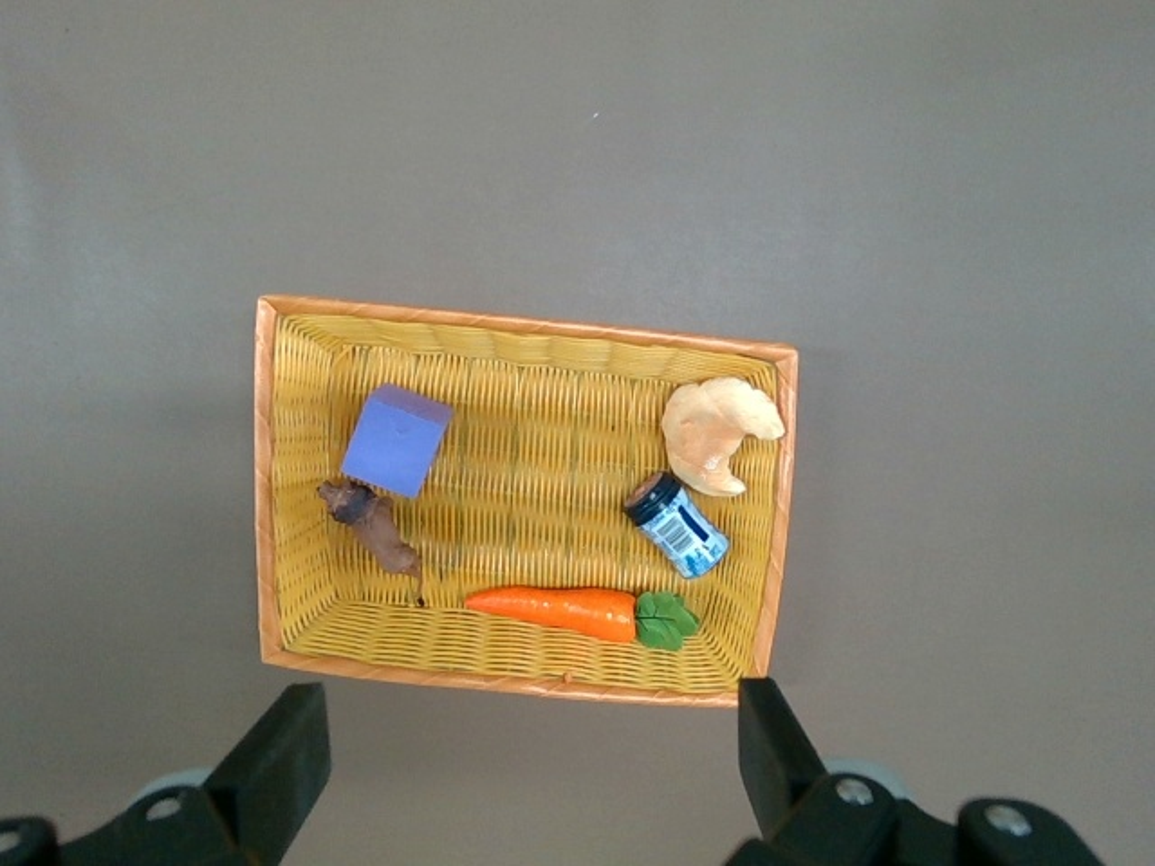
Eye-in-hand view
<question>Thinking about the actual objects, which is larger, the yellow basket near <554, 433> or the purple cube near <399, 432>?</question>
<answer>The yellow basket.</answer>
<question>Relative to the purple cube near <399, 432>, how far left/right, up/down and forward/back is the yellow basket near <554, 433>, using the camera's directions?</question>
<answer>Right by 11.0 centimetres, then down by 0.1 centimetres, then forward by 6.4 centimetres.</answer>
